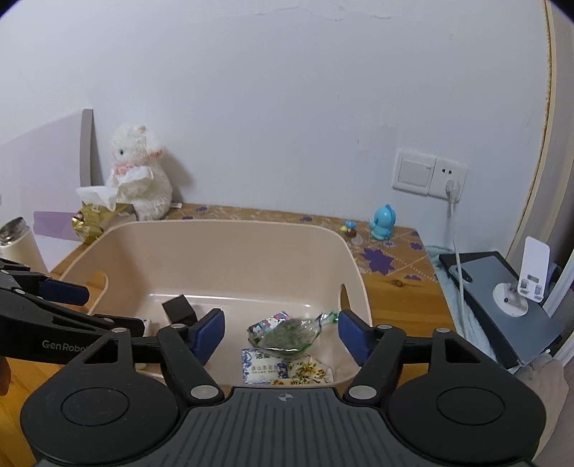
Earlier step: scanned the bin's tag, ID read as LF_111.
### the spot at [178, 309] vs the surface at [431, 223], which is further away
the surface at [431, 223]

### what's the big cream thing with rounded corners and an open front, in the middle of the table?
It's a storage bin with a few items inside.

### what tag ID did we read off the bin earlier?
LF_111

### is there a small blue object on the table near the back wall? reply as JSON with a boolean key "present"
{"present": true}

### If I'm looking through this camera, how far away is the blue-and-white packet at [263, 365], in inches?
around 10.0 inches

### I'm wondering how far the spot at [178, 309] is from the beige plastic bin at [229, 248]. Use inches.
around 3.9 inches

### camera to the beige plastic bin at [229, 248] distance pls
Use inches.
around 12.8 inches

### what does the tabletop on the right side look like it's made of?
wood

